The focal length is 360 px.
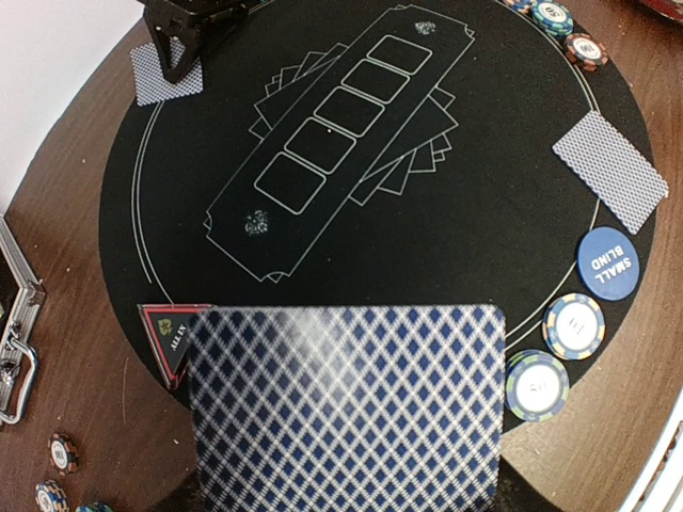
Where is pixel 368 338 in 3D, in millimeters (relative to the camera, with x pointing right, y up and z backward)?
(3, -13, -64)

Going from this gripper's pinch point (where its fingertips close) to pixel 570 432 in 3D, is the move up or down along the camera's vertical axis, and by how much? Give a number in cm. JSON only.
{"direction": "down", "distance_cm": 4.9}

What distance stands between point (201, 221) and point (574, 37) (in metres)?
0.347

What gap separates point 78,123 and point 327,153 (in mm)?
340

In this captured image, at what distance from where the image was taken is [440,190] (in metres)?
0.224

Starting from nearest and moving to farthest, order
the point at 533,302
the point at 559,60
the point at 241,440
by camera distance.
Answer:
the point at 241,440
the point at 533,302
the point at 559,60

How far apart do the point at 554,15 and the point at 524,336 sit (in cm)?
28.1

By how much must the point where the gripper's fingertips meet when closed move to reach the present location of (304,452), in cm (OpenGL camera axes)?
(-1.0, 1.8, 3.2)

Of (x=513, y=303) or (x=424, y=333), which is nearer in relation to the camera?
(x=424, y=333)

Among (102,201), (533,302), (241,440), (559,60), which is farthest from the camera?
(102,201)

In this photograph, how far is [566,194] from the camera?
0.208m

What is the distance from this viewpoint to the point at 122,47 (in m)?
0.352

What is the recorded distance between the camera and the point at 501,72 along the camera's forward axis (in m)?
0.238

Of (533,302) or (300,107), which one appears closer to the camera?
(533,302)

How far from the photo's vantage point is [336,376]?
0.206 ft

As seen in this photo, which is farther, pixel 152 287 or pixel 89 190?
pixel 89 190

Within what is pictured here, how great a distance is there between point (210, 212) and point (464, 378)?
234 millimetres

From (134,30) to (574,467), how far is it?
65.3 centimetres

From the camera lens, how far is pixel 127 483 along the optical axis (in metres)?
0.217

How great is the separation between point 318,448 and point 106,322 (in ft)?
0.906

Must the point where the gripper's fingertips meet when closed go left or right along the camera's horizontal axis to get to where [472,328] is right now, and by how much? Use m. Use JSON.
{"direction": "right", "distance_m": 0.022}

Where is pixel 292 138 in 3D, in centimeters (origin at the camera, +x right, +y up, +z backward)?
(-4.3, 9.6, -25.4)

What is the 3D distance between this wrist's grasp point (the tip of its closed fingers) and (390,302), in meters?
0.127

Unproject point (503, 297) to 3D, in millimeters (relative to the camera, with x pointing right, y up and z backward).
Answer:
(91, -18, -202)

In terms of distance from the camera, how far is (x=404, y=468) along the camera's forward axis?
0.062m

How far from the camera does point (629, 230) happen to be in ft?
0.637

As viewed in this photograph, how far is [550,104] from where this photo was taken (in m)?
0.225
